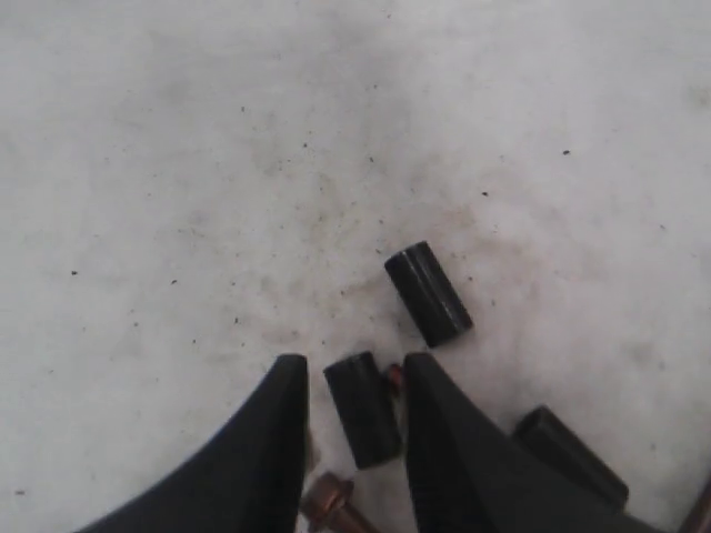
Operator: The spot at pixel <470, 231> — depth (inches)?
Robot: About 8.0 in.
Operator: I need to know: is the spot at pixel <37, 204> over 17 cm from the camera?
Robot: Yes.
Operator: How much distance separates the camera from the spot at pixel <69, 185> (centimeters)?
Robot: About 22.1 cm from the camera.
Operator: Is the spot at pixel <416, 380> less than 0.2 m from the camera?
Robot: Yes.
